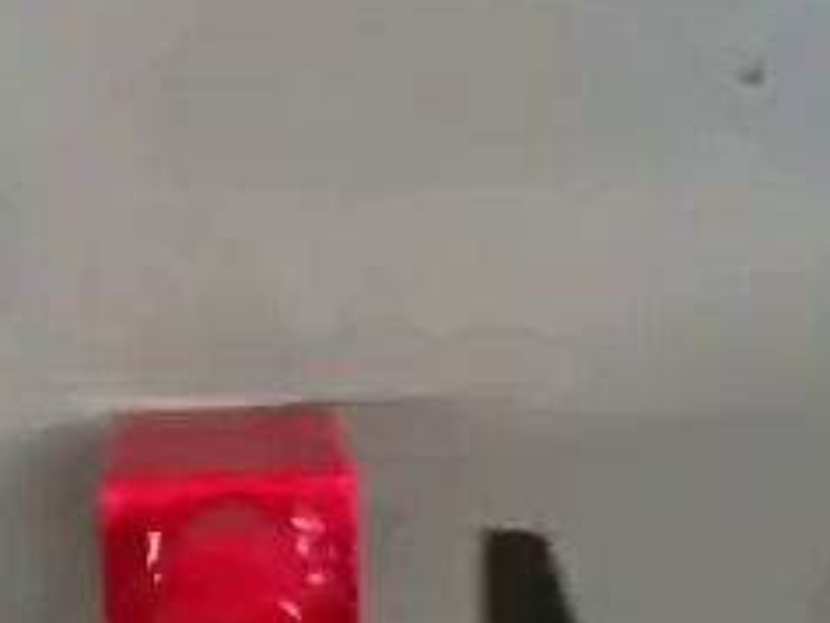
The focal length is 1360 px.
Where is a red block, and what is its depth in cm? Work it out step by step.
Pixel: (225, 509)
Edge pixels: (106, 597), (358, 585)
Apparent size = √((358 − 106)² + (597 − 585)²) = 252 px
Real size ≈ 3.1 cm
Distance = focal length × real size / apparent size = 1360 × 3.1 / 252 = 16.7 cm
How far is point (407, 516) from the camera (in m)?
0.20
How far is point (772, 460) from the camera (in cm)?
20.6
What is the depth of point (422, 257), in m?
0.20
